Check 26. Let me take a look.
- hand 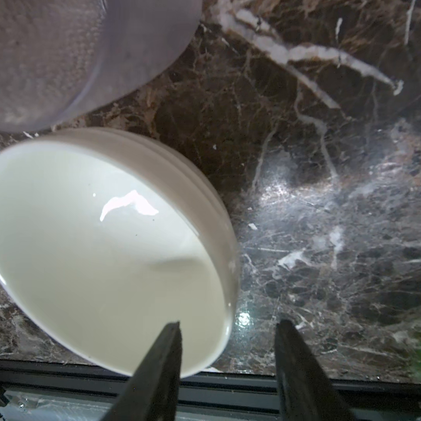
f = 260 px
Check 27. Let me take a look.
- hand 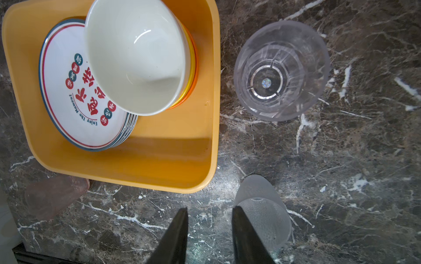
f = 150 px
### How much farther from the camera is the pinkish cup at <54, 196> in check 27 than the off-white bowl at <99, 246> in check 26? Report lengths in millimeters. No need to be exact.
134 mm

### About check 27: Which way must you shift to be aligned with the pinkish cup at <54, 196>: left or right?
left

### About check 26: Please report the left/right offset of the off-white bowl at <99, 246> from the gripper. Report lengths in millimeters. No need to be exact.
left 75 mm

